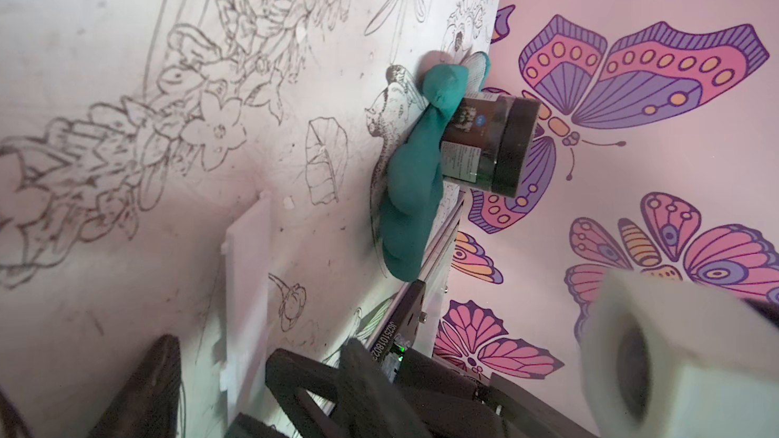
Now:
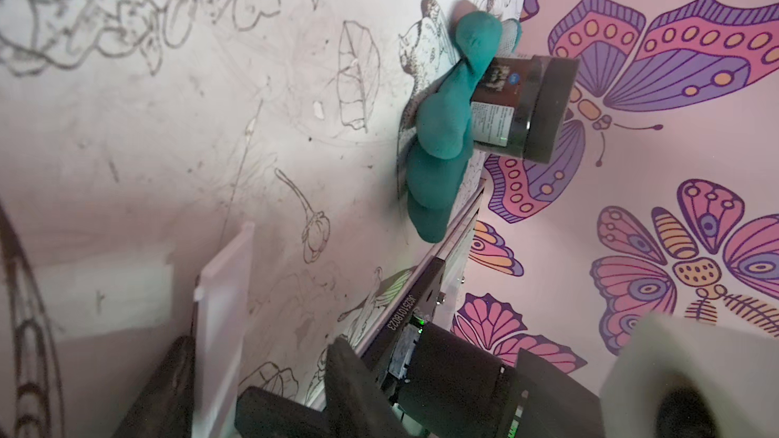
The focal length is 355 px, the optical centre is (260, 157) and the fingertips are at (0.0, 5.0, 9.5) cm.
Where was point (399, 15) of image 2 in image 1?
[364, 93]
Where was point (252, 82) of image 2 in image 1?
[222, 206]
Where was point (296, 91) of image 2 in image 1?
[265, 196]
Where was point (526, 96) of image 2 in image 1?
[492, 135]
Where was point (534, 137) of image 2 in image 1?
[501, 173]
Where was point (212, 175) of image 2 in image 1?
[189, 295]
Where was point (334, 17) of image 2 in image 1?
[299, 121]
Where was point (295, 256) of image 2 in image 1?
[273, 330]
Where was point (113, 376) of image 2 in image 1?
out of view
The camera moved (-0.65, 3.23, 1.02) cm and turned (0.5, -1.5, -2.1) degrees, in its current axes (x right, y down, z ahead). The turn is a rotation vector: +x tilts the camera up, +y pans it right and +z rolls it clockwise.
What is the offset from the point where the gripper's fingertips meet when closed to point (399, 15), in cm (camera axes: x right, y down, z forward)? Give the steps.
Match in image 1: (364, 93)
Lens distortion: small
Without the rotation = (364, 93) rotated by (-0.5, 1.5, 2.1) degrees = (376, 100)
Parallax in y = 100 − 15 = 85 px
Pixels from centre = 100 − 157 = -57 px
Depth = (focal length × move down − pixels from centre × move ahead) ÷ parallax = (355 × 3.23 − (-57) × 1.02) ÷ 85 = (1146.65 − (-58.14)) ÷ 85 = 1204.79 ÷ 85 = 14.2 cm
Right of the camera ≈ 5.6 cm
Down from the camera ≈ -5.4 cm
From the fingertips = (right, down, depth) − fingertips = (5.6, -5.4, 14.2) − (0.0, 5.0, 9.5) = (5.6, -10.4, 4.7) cm
Is that point where the fingertips would close? no
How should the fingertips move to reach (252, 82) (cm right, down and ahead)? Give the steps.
Match in image 1: (222, 206)
Lens distortion: small
Without the rotation = (222, 206) rotated by (-0.5, 1.5, 2.1) degrees = (230, 208)
Parallax in y = 208 − 82 = 126 px
Pixels from centre = 208 − 157 = 51 px
Depth = (focal length × move down − pixels from centre × move ahead) ÷ parallax = (355 × 3.23 − 51 × 1.02) ÷ 126 = (1146.65 − 52.02) ÷ 126 = 1094.63 ÷ 126 = 8.7 cm
Right of the camera = (x − centre x) × depth ÷ focal length = (252 − 260) × 8.7 ÷ 355 = -0.2 cm
Down from the camera = (y − centre y) × depth ÷ focal length = (82 − 157) × 8.7 ÷ 355 = -1.8 cm
From the fingertips = (right, down, depth) − fingertips = (-0.2, -1.8, 8.7) − (0.0, 5.0, 9.5) = (-0.2, -6.8, -0.8) cm
Is that point where the fingertips would close? no
